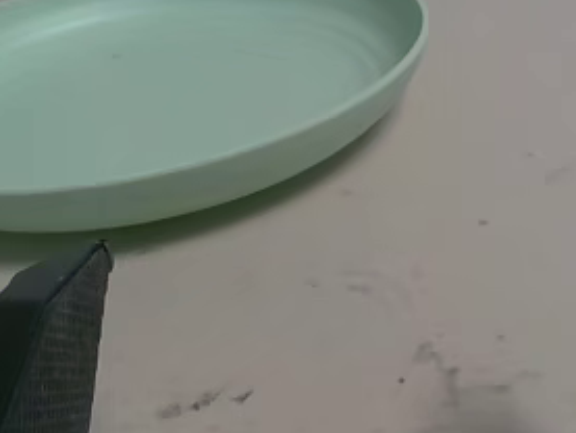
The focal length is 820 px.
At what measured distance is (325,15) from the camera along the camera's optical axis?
326 millimetres

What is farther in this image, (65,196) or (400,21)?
(400,21)

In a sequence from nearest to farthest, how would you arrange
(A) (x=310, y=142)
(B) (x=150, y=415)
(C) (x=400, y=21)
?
(B) (x=150, y=415) < (A) (x=310, y=142) < (C) (x=400, y=21)

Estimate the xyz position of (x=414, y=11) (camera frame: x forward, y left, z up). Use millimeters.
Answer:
(284, -44, 71)

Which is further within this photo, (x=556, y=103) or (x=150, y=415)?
(x=556, y=103)

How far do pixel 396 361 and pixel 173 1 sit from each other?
0.223 metres

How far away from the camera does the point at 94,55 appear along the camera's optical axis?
332 millimetres

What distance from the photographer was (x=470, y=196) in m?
0.232

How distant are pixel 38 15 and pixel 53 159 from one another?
0.361 ft

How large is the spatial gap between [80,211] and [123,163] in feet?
0.164

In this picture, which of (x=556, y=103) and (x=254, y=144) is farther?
(x=556, y=103)

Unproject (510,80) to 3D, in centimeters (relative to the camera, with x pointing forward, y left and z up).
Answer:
(28.8, -7.8, 4.8)

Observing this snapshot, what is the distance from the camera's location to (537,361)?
0.588 ft

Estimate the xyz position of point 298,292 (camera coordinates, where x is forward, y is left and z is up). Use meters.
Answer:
(0.207, -0.003, -0.019)

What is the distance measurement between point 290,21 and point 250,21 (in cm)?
1.7

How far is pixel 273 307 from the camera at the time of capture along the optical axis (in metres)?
0.203

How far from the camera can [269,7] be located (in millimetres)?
342

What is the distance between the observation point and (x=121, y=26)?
0.349 metres

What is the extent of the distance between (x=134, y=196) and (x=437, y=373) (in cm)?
8.9

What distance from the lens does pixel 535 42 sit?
30.9cm

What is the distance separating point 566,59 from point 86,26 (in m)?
0.198

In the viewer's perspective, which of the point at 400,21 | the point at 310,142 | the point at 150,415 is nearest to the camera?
the point at 150,415

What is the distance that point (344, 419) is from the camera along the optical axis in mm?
171
